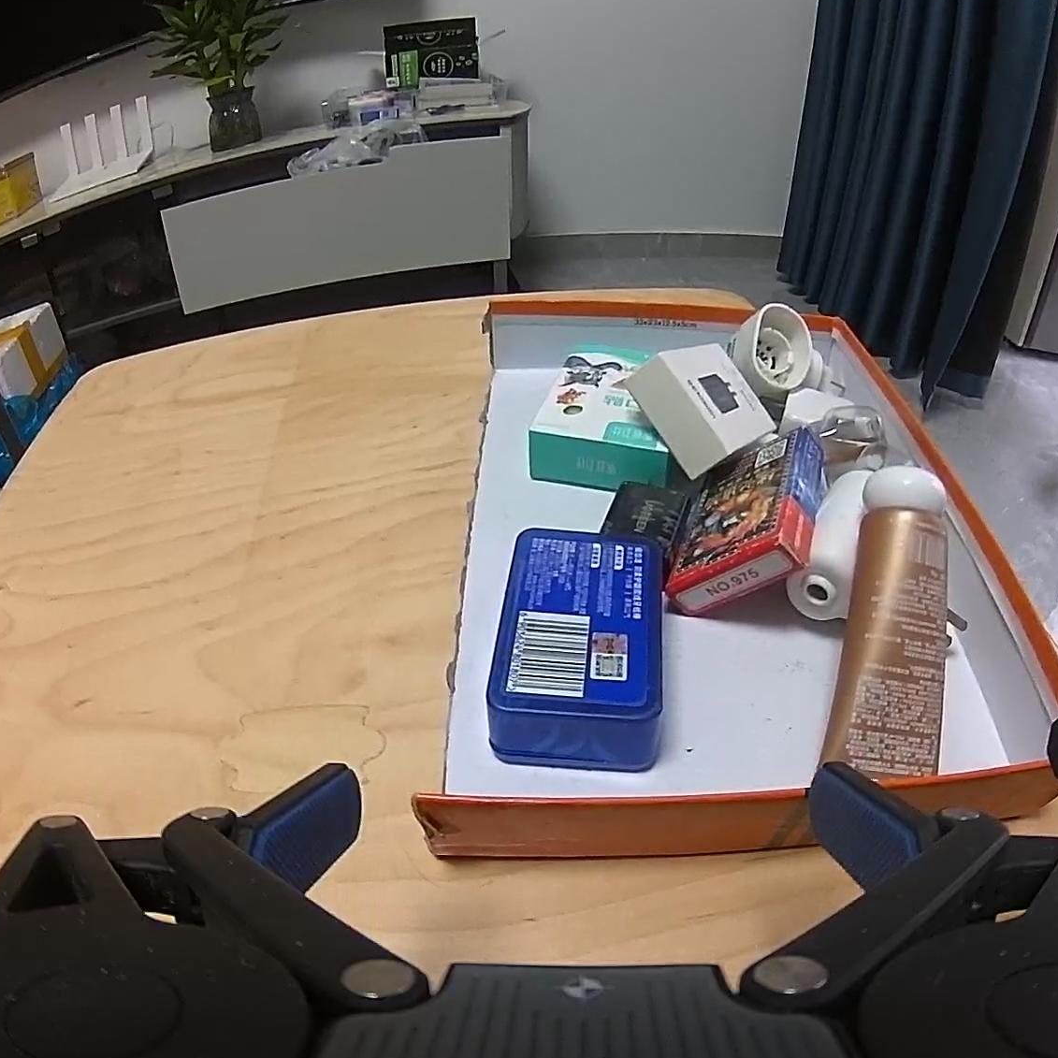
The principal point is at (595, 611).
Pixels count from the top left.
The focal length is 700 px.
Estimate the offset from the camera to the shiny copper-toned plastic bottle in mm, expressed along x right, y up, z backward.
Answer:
(107, -6, -227)
